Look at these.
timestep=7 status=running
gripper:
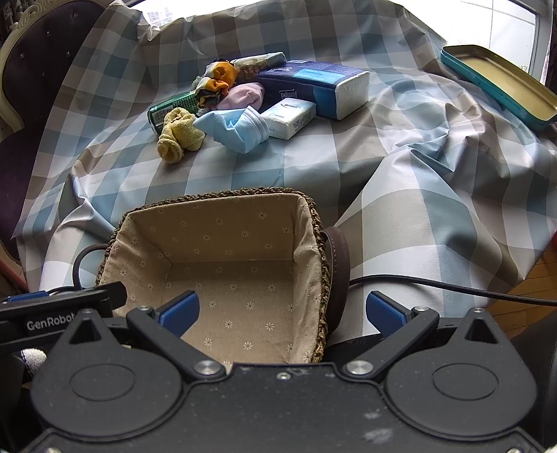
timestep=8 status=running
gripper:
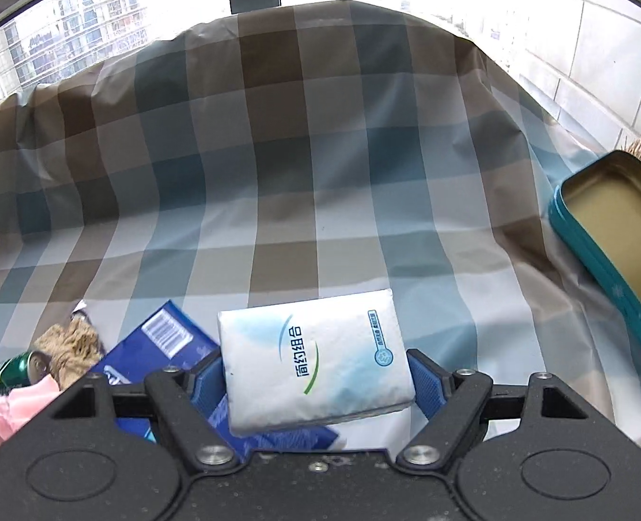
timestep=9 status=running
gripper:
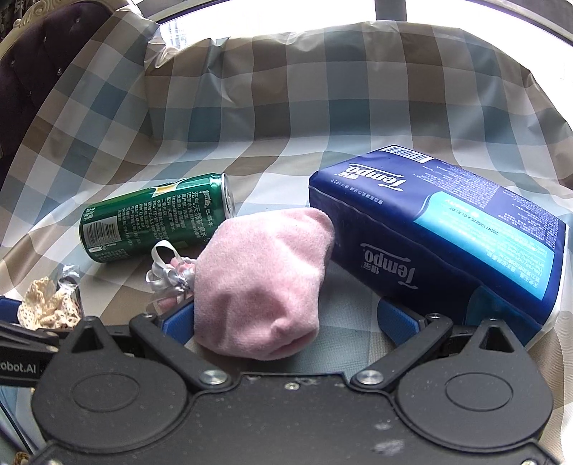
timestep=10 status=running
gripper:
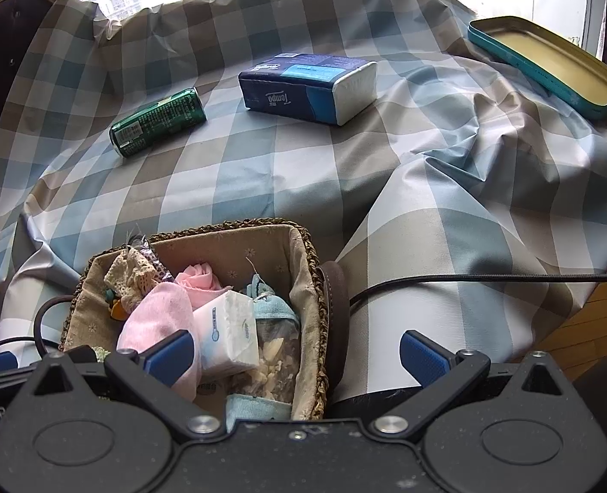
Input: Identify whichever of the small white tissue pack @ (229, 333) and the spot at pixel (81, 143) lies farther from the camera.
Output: The spot at pixel (81, 143).
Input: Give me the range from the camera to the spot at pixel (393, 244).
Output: Roughly 229 millimeters.
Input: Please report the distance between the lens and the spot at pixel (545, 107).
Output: Roughly 325 millimeters.
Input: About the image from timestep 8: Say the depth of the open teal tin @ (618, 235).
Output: Roughly 291 millimeters.
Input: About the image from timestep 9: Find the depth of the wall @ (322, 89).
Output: Roughly 375 millimeters.
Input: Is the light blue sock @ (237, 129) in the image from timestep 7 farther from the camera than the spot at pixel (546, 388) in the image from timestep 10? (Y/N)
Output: Y.
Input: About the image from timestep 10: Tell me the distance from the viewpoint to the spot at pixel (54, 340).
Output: Roughly 248 millimeters.
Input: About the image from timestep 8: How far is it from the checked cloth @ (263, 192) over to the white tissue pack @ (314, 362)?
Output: Roughly 306 millimeters.
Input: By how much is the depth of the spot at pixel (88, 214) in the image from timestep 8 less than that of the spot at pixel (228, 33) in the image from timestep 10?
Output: 160 millimeters.
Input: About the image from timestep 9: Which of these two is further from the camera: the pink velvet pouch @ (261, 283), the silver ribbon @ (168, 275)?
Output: The silver ribbon.
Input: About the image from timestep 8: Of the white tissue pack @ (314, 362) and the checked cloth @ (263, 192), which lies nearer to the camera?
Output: The white tissue pack.
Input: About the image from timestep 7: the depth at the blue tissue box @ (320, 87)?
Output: Roughly 323 millimeters.
